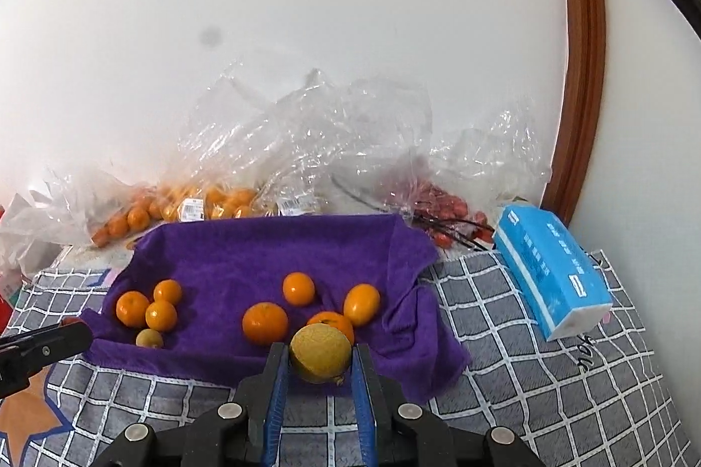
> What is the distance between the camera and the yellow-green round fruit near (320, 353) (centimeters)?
About 11.3 cm.
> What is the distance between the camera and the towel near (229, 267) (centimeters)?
About 36.4 cm.
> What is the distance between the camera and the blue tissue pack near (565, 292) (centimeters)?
About 22.1 cm.
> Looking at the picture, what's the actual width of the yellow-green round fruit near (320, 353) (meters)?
About 0.023 m.
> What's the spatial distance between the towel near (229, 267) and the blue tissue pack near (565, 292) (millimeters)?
About 369 mm.
